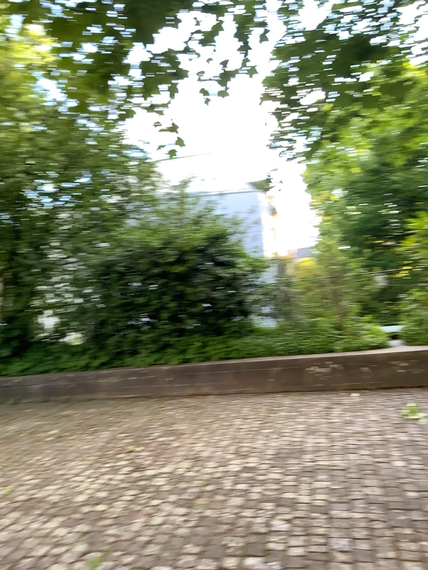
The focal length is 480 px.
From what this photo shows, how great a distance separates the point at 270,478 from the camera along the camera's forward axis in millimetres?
3102

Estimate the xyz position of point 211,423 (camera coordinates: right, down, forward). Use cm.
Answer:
(-1, 137, 453)

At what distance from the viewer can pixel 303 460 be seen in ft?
11.0

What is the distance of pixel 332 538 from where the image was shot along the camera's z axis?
236cm

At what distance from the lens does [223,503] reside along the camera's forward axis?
2.82 metres

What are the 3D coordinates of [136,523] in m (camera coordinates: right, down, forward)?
(-0.43, 1.37, 2.66)

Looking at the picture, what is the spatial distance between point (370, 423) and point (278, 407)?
3.62 feet

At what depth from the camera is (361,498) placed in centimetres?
274

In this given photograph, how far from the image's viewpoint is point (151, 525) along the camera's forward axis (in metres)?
2.62

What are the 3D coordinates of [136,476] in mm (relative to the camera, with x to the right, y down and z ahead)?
(-534, 1372, 3299)

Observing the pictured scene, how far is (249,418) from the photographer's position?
15.0 ft

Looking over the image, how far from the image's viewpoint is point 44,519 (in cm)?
278

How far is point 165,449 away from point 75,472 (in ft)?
2.34

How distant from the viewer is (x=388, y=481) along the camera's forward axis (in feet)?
9.58
